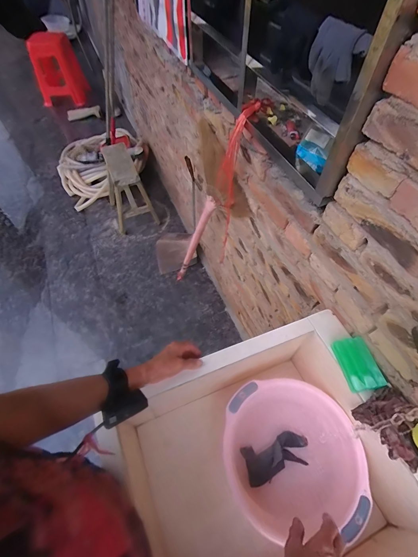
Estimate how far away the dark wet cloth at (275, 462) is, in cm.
63.6
